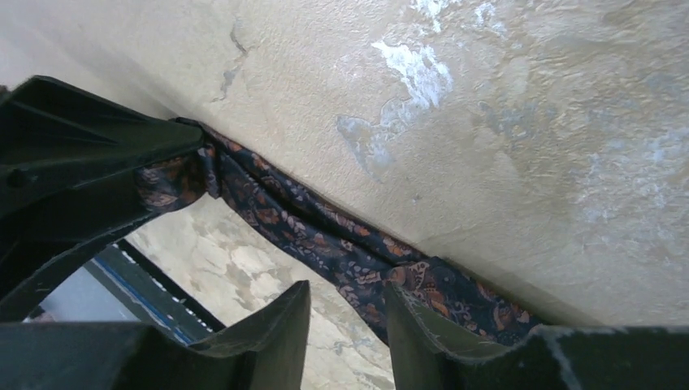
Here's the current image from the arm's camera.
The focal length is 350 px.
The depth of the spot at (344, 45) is 13.6 centimetres.
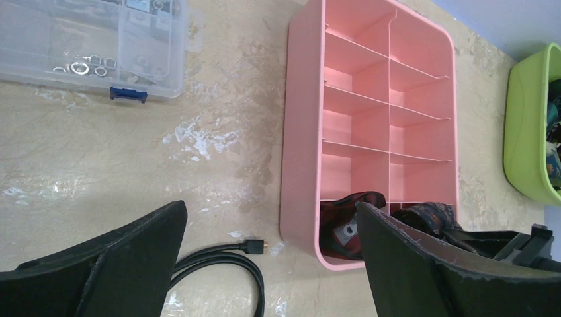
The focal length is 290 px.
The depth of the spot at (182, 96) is 28.9 centimetres.
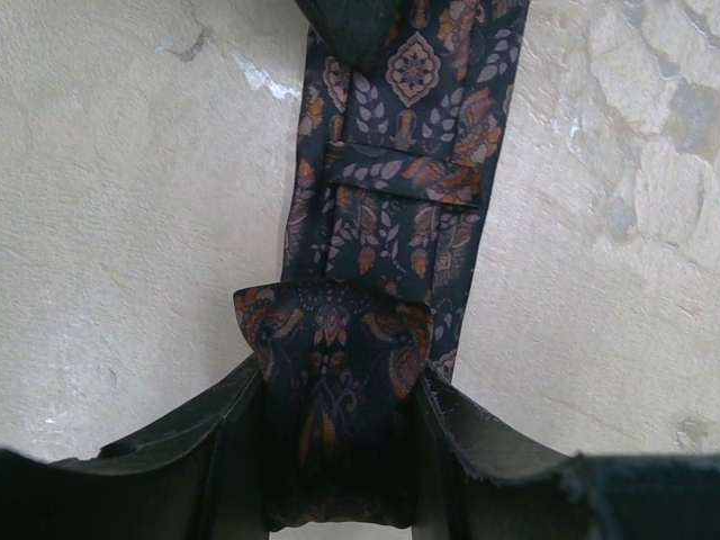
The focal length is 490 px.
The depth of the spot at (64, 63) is 14.1 centimetres.
